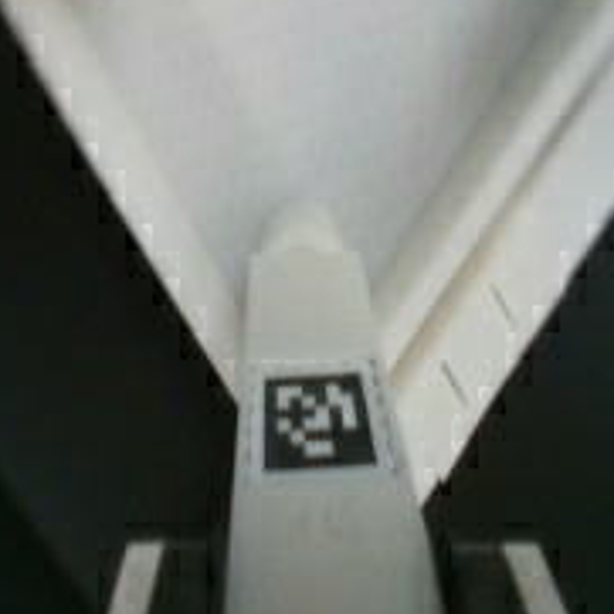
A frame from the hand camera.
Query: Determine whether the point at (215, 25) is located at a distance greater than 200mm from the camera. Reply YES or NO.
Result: NO.
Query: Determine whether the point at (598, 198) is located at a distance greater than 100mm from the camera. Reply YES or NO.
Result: YES.
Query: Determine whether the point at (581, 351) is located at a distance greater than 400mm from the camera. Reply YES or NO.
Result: NO.
